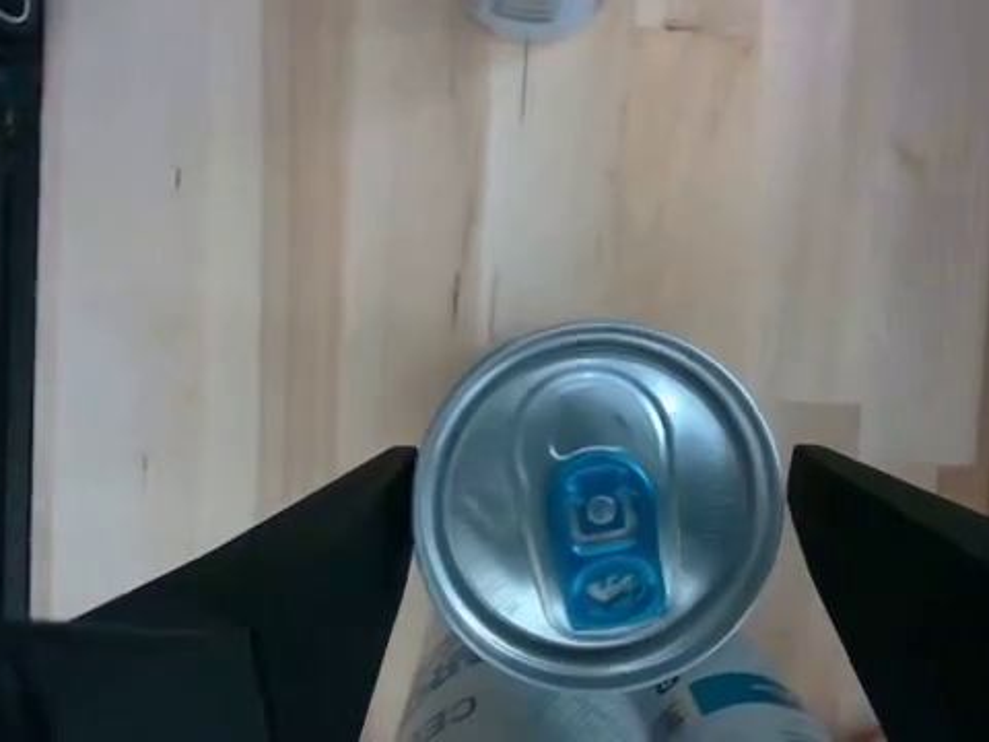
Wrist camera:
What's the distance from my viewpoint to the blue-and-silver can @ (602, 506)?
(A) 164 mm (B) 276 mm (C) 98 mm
(C) 98 mm
